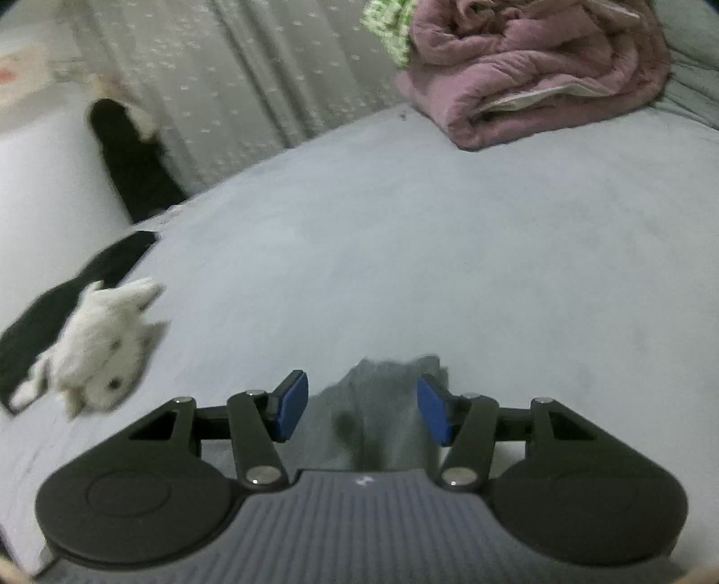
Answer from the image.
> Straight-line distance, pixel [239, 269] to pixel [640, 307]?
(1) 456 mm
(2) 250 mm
1
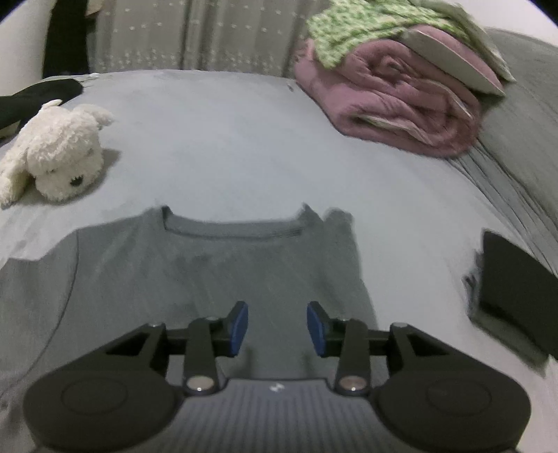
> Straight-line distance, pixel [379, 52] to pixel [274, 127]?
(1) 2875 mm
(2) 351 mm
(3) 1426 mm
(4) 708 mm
2
